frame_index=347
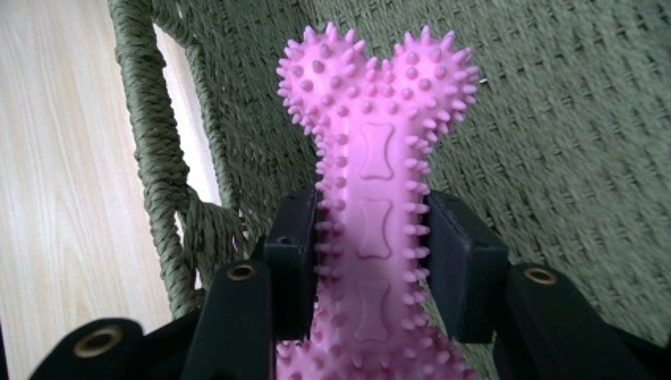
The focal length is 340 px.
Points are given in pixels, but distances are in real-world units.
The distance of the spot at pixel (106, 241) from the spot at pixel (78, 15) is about 186 millimetres.
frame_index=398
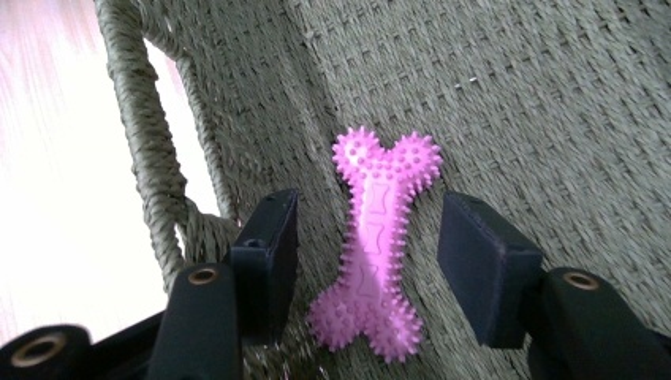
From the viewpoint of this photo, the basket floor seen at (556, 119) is 188 millimetres away.
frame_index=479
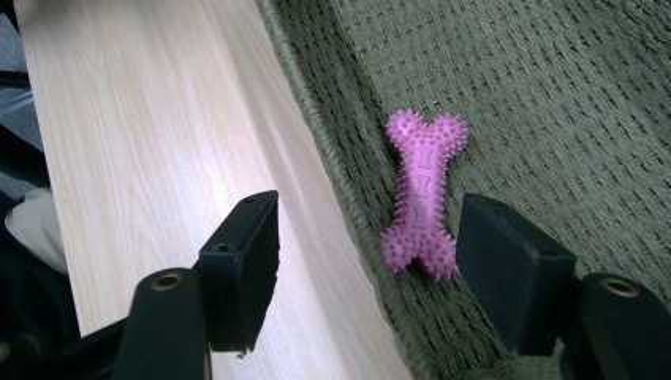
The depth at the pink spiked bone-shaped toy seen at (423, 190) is 227 millimetres.
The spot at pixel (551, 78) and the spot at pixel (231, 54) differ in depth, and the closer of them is the spot at pixel (551, 78).
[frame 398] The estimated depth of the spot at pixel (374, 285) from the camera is 168 millimetres.
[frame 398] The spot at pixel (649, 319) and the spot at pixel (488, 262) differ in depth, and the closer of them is the spot at pixel (488, 262).
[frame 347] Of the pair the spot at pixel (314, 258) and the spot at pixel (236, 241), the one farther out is the spot at pixel (236, 241).
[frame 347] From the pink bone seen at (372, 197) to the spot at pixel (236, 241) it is 66 millimetres.
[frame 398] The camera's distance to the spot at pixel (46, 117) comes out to 267 millimetres.
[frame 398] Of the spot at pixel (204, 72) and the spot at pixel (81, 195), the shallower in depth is the spot at pixel (204, 72).
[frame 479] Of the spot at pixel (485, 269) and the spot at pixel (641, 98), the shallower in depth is the spot at pixel (485, 269).
